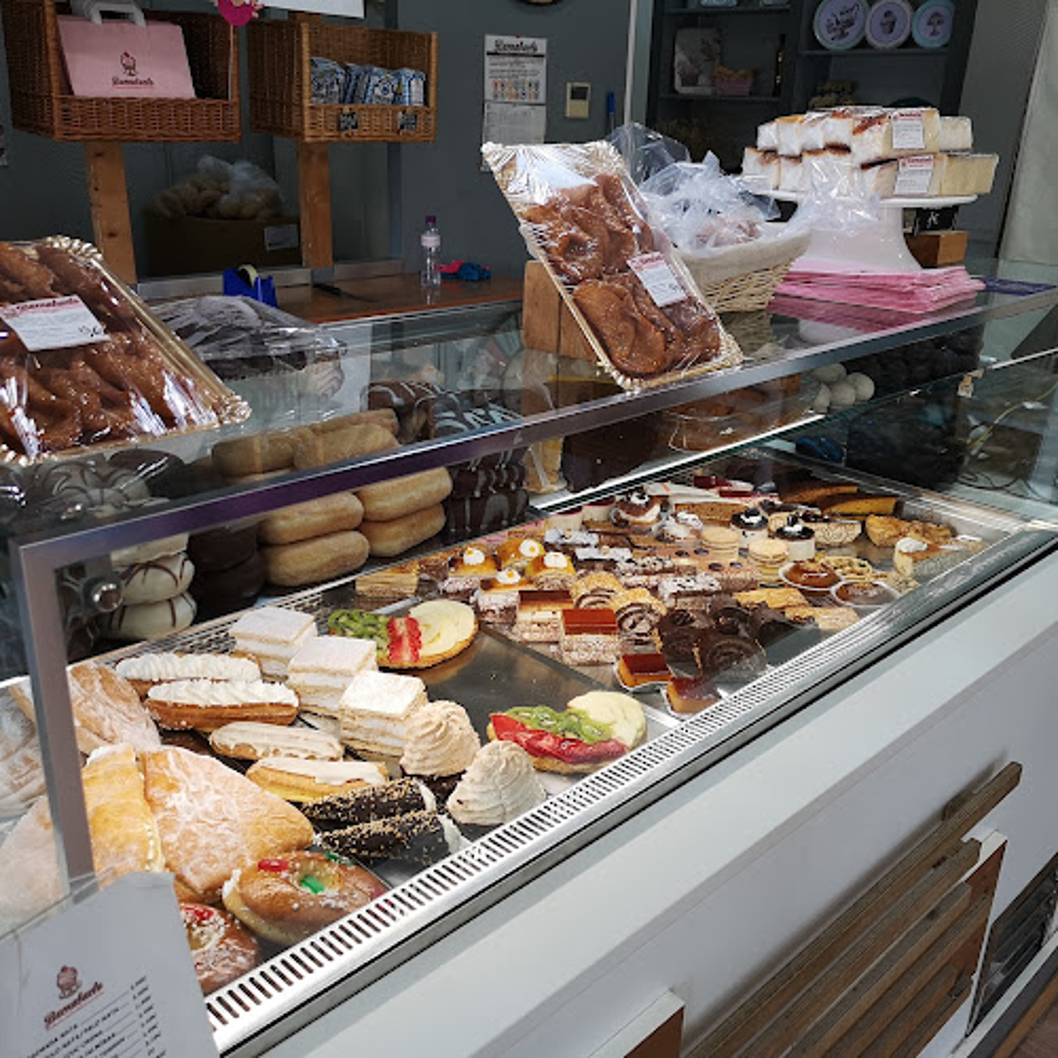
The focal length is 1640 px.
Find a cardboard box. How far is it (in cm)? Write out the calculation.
Position in the image: (219, 244)
Endpoints: (147, 244), (299, 242)
Apparent size = √((299 - 147)² + (244 - 242)²) = 152 px
True size ≈ 32.7 cm
Distance = focal length · true size / apparent size = 1640 · 32.7 / 152 = 352.8 cm
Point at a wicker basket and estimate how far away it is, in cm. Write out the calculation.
Position in the image: (343, 47)
Endpoints: (250, 73), (436, 92)
Apparent size = √((436 - 250)² + (92 - 73)²) = 187 px
True size ≈ 34.4 cm
Distance = focal length · true size / apparent size = 1640 · 34.4 / 187 = 301.7 cm
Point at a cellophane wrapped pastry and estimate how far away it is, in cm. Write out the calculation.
Position in the image: (610, 263)
Endpoints: (523, 147), (695, 373)
Apparent size = √((695 - 523)² + (373 - 147)²) = 284 px
True size ≈ 26.1 cm
Distance = focal length · true size / apparent size = 1640 · 26.1 / 284 = 150.7 cm
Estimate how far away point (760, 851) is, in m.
1.491
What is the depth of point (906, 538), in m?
1.968
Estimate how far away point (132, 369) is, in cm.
129.8
